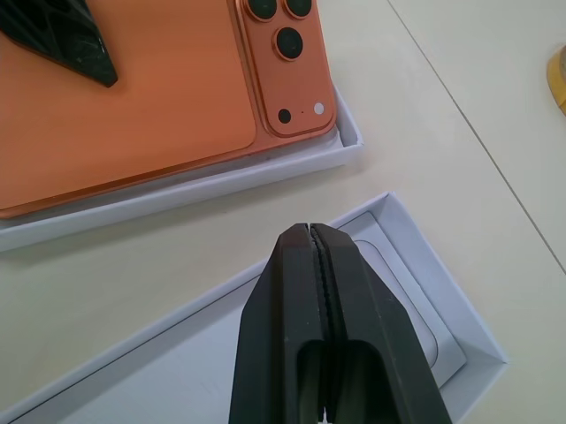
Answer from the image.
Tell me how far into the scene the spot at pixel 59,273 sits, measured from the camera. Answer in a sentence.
Looking through the camera, the spot at pixel 59,273 is about 14.5 centimetres away.
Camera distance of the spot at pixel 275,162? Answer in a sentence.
The estimated depth of the spot at pixel 275,162 from the camera is 19.1 centimetres.
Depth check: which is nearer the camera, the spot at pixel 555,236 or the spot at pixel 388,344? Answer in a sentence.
Looking at the spot at pixel 555,236 and the spot at pixel 388,344, the camera sits closer to the spot at pixel 388,344.
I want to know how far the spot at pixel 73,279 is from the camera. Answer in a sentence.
The depth of the spot at pixel 73,279 is 14.6 centimetres.
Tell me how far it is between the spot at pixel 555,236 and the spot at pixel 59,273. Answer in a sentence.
The distance separating the spot at pixel 555,236 and the spot at pixel 59,273 is roughly 29.7 centimetres.
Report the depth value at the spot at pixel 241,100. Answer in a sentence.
In this image, the depth of the spot at pixel 241,100 is roughly 16.8 centimetres.
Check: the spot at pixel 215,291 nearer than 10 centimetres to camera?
No.
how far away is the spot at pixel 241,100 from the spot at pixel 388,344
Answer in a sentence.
The vector from the spot at pixel 388,344 to the spot at pixel 241,100 has a length of 13.8 centimetres.
